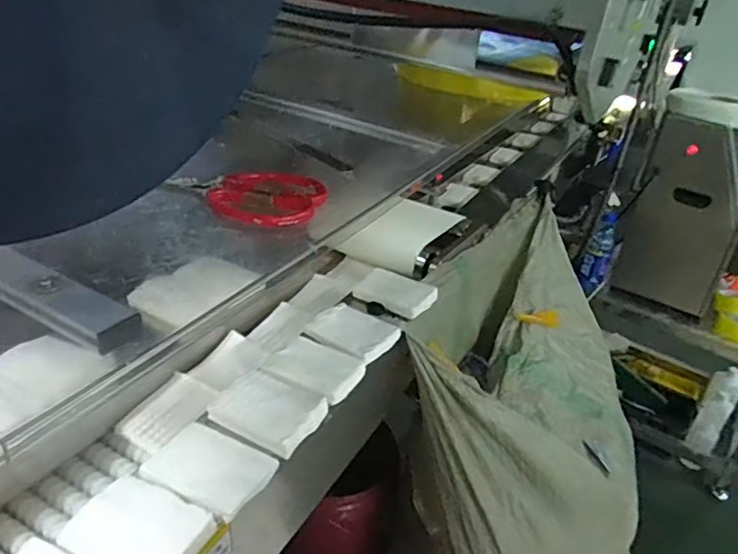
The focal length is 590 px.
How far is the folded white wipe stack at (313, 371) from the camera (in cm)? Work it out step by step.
Endpoints: (274, 353), (350, 393)
True size ≈ 9.8 cm
Apparent size = √((350 − 274)² + (393 − 353)²) = 86 px
Distance from the camera = focal length × true size ÷ apparent size = 590 × 9.8 ÷ 86 = 67.2 cm
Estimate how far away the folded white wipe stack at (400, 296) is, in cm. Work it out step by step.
Endpoints: (363, 279), (430, 307)
True size ≈ 10.3 cm
Apparent size = √((430 − 363)² + (307 − 279)²) = 73 px
Distance from the camera = focal length × true size ÷ apparent size = 590 × 10.3 ÷ 73 = 83.2 cm
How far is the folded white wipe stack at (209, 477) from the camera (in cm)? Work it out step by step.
Endpoints: (139, 473), (278, 461)
True size ≈ 12.6 cm
Apparent size = √((278 − 139)² + (473 − 461)²) = 140 px
Distance from the camera = focal length × true size ÷ apparent size = 590 × 12.6 ÷ 140 = 53.1 cm
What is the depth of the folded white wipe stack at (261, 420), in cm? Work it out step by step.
Endpoints: (228, 387), (313, 433)
True size ≈ 9.9 cm
Apparent size = √((313 − 228)² + (433 − 387)²) = 97 px
Distance from the camera = focal length × true size ÷ apparent size = 590 × 9.9 ÷ 97 = 60.2 cm
